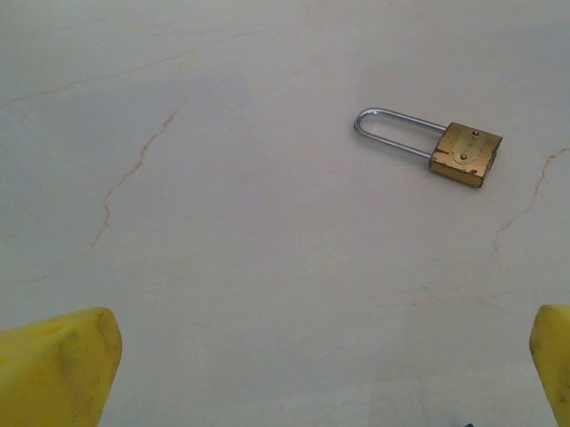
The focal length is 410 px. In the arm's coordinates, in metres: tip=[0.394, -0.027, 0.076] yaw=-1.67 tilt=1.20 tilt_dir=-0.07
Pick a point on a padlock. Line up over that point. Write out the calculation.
Padlock: at (466, 153)
Where the gripper would land: (338, 402)
Gap right in the image ~ 0.065 m
Gap up in the image ~ 0.099 m
Image right, in the arm's axes = (cos(yaw), sin(yaw)) = (cos(-1.67), sin(-1.67)) = (-0.099, -0.995)
Image up, in the arm's axes = (-sin(yaw), cos(yaw)) = (0.995, -0.099)
Move = gap right * image right + gap up * image up = 0.065 * (-0.099, -0.995) + 0.099 * (0.995, -0.099) = (0.092, -0.074) m
New position = tip + move = (0.394, -0.027) + (0.092, -0.074) = (0.486, -0.101) m
Length of the move = sqrt(0.092**2 + (-0.074)**2) = 0.118 m
Lined up before moving (within 0.02 m)? 0.118 >= 0.02, so no
